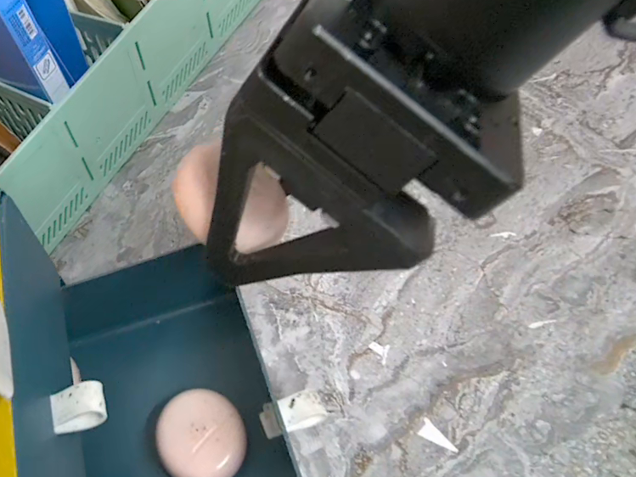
Tell me the distance between the camera and point (406, 323).
A: 0.177 metres
B: 0.361 metres
B

How far into the scene is point (458, 4), counting from the camera?
A: 0.087 metres
B: 0.148 metres
C: 0.254 metres
B

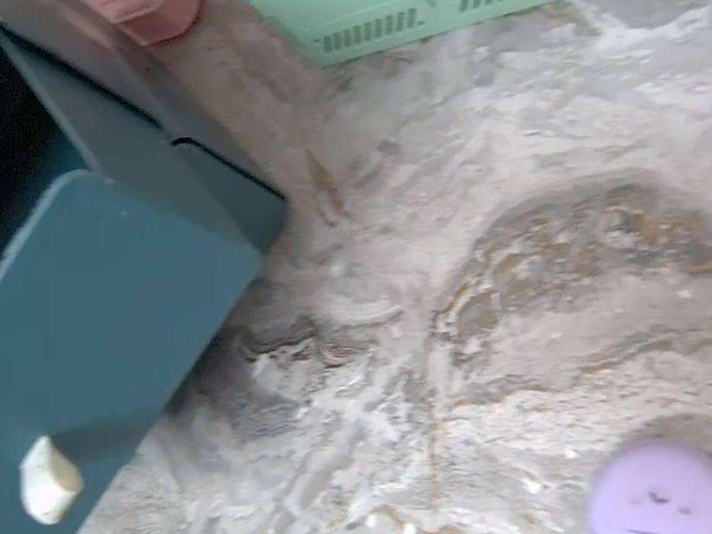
Tell me the distance between the camera and point (642, 457).
A: 0.170 metres
B: 0.293 metres
A

How far into the scene is point (210, 100), counting from the camera?
A: 0.396 metres
B: 0.193 metres
C: 0.813 metres
D: 0.094 metres
A

